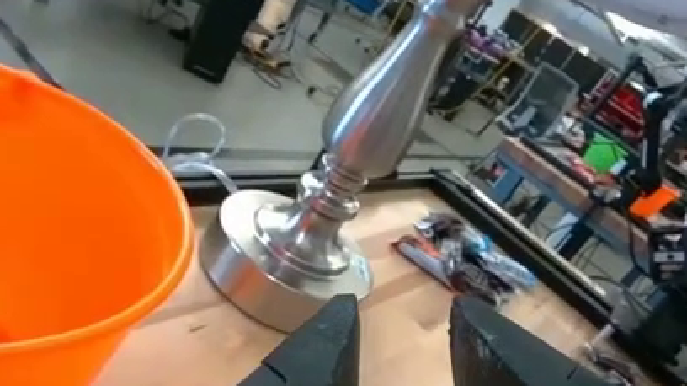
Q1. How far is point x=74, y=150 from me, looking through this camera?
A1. 22.6 centimeters.

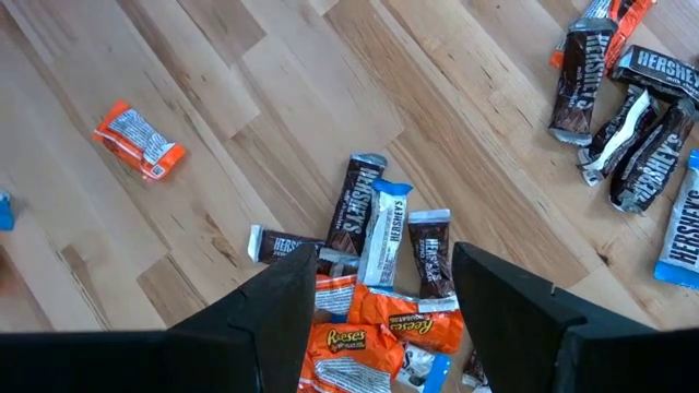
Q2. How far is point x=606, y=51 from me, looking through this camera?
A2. 24.4 centimeters.

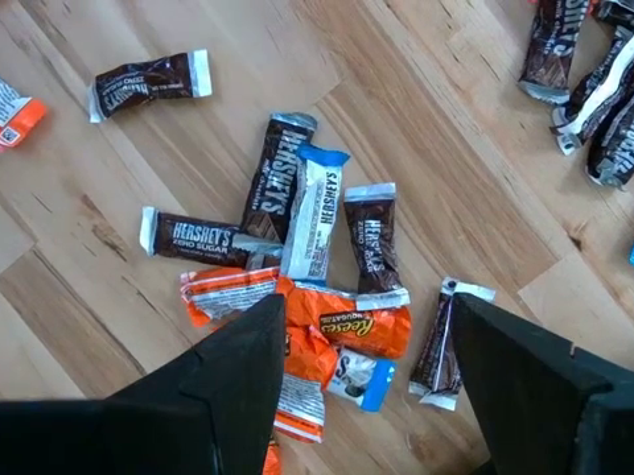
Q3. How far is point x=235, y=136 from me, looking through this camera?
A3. 27.1 centimeters.

